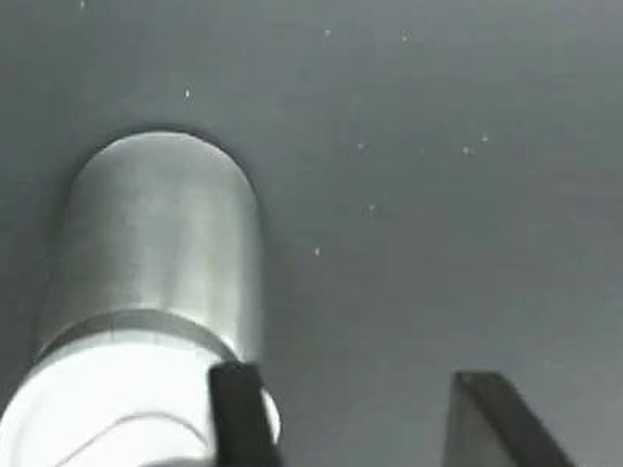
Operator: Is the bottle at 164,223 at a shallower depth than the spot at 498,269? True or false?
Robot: True.
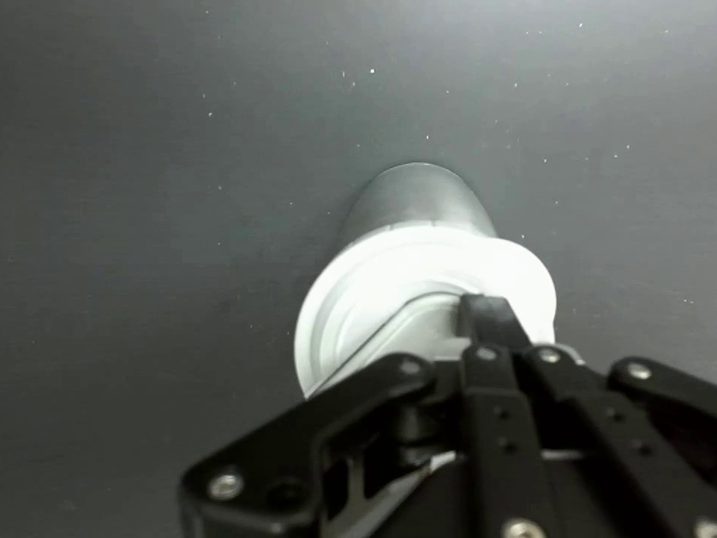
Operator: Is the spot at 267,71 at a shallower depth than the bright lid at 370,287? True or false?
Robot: False.
